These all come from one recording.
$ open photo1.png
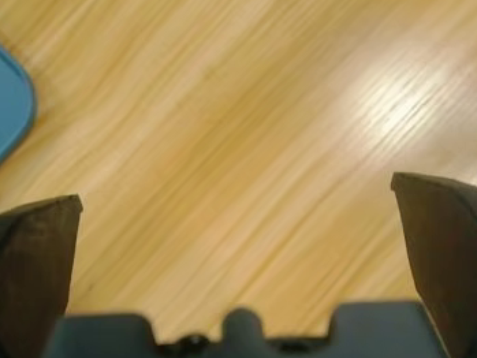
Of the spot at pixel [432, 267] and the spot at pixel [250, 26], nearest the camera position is the spot at pixel [432, 267].
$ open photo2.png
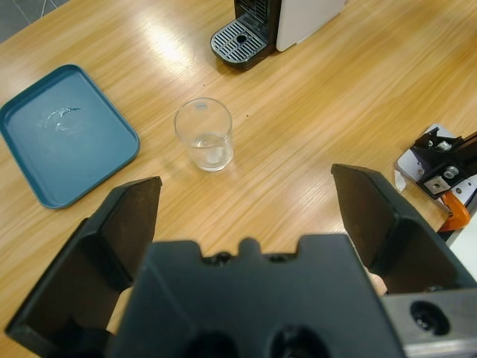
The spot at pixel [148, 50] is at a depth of 410 mm.
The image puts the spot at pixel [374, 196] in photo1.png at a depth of 276 mm.
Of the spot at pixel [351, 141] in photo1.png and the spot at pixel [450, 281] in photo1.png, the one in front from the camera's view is the spot at pixel [450, 281] in photo1.png.
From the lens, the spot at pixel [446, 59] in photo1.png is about 278 mm away.
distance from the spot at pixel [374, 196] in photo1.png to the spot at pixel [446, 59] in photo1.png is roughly 101 mm
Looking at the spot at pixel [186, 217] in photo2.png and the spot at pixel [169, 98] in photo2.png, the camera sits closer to the spot at pixel [186, 217] in photo2.png.
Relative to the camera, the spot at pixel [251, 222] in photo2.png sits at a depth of 324 mm.
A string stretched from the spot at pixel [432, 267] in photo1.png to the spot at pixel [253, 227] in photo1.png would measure 185 mm.
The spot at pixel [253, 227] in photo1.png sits 279 mm from the camera.
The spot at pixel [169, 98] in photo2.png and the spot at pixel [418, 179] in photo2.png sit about 417 mm from each other.
